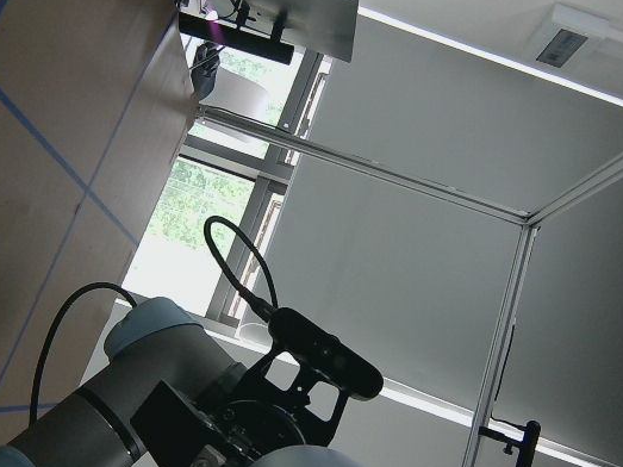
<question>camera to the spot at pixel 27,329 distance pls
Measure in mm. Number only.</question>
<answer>933</answer>
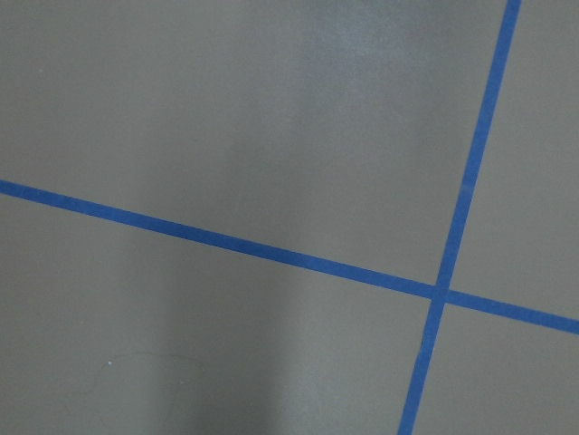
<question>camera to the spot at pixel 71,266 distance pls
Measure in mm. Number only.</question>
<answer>312</answer>
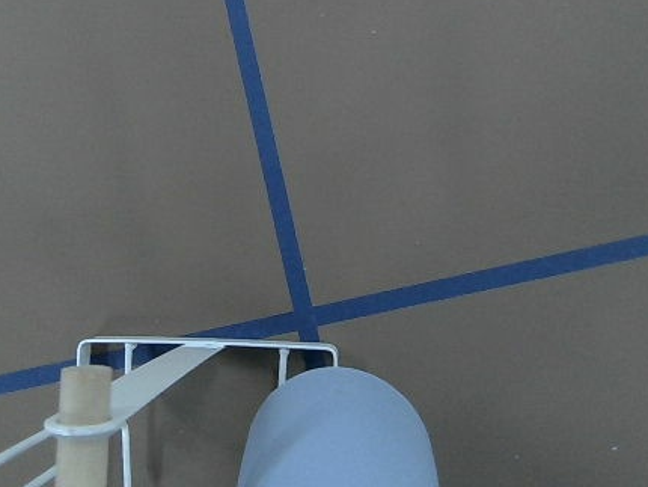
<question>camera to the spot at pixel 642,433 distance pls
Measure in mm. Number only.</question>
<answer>349</answer>
